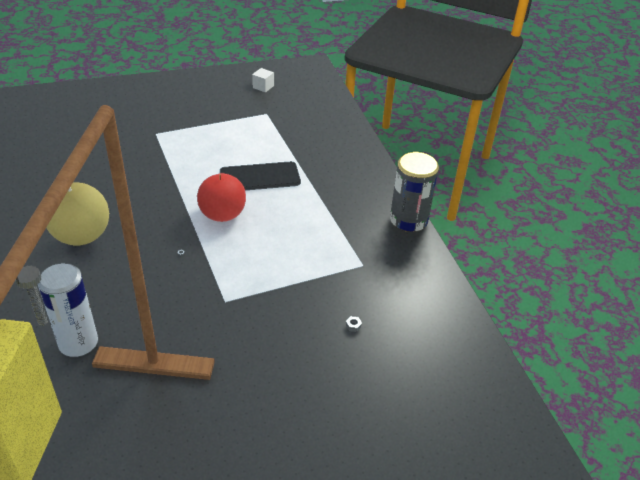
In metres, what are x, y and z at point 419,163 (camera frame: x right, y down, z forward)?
(0.159, -0.123, 1.115)

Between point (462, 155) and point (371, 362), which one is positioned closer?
point (371, 362)

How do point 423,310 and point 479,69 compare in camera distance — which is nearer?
point 423,310

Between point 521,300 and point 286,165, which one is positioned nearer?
point 286,165

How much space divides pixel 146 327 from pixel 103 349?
0.350 ft

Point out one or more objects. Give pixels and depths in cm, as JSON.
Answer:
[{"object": "block", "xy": [263, 80], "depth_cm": 147.4}, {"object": "can", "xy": [68, 309], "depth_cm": 88.7}]

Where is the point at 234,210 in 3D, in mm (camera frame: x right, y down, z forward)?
(-140, -48, 1137)

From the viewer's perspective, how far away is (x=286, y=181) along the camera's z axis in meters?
1.249

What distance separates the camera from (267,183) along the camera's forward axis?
1.242m

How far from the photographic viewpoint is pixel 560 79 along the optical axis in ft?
9.481

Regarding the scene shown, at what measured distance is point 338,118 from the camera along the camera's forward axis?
4.684ft

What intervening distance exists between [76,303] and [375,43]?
1.424 meters

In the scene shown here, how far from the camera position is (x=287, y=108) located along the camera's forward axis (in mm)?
1447

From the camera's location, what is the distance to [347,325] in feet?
3.312

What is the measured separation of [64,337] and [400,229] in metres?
0.557

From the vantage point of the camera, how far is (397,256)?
3.708ft

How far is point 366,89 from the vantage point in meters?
2.761

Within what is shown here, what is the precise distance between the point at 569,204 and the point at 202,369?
1.681 m
